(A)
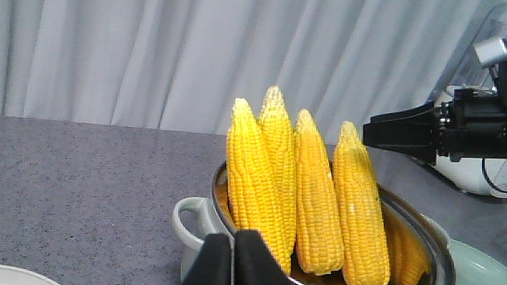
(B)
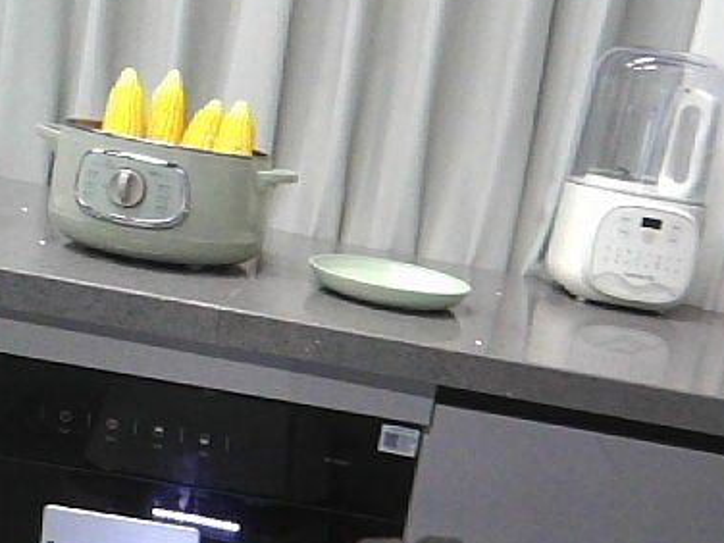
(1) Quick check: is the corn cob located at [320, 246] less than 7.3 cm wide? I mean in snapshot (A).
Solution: Yes
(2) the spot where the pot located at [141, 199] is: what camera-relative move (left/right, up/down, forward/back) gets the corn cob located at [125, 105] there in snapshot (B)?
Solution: Right: 5.9 cm, then down: 13.9 cm, then back: 14.2 cm
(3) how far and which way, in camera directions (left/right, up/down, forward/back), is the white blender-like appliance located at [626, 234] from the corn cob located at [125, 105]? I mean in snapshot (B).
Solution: Right: 64.7 cm, then down: 12.7 cm, then forward: 19.5 cm
